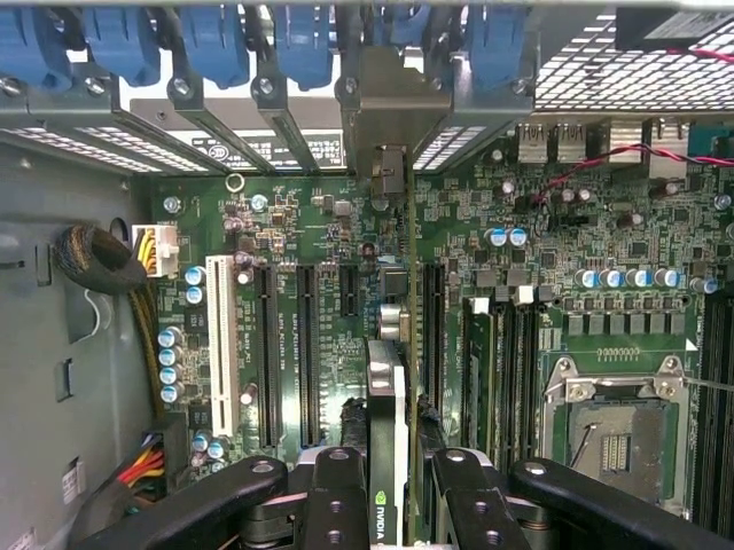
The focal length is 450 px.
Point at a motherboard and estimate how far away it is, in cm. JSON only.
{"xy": [559, 338], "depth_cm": 22.6}
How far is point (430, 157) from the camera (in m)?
0.175
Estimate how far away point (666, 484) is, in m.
0.233
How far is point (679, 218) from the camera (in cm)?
22.2
